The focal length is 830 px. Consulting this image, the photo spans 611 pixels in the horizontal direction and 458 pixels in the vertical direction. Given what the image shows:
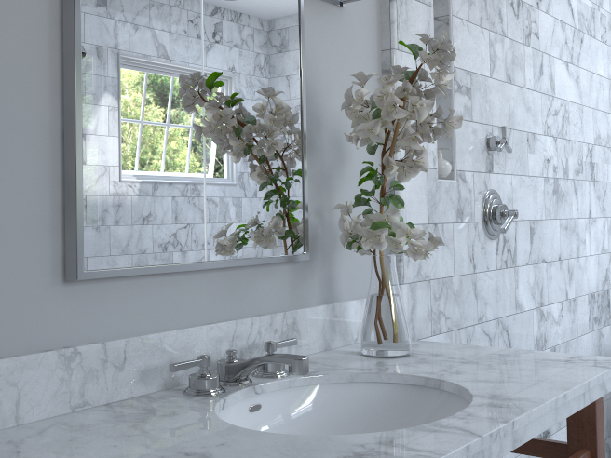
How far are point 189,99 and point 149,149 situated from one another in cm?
16

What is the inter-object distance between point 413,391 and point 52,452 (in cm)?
79

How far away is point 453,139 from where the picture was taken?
214 inches

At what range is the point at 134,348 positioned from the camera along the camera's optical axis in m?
1.51

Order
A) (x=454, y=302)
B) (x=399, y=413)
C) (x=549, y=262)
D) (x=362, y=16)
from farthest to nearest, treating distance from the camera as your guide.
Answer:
(x=549, y=262)
(x=454, y=302)
(x=362, y=16)
(x=399, y=413)

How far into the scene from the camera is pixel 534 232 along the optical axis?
5.34 meters

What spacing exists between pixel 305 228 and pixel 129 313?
1.81 ft

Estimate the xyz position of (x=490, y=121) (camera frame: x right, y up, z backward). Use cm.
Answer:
(122, 71, -553)

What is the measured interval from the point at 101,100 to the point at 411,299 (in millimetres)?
3726

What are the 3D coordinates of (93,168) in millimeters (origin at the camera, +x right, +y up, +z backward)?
(-370, 105, -1420)

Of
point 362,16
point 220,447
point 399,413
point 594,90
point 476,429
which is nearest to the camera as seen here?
point 220,447

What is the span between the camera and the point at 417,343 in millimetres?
2136

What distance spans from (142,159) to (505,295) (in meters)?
3.90

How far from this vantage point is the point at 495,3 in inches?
232

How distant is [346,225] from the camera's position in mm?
1992

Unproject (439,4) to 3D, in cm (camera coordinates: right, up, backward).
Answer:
(95, 160, -589)

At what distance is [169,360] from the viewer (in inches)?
62.2

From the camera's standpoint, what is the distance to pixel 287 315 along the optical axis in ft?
6.22

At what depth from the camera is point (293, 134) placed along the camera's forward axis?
1.91 metres

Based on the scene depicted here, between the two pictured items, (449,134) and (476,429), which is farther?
(449,134)

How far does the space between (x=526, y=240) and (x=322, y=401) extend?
382 centimetres

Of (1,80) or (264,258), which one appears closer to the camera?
(1,80)

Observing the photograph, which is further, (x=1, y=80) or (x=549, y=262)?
(x=549, y=262)
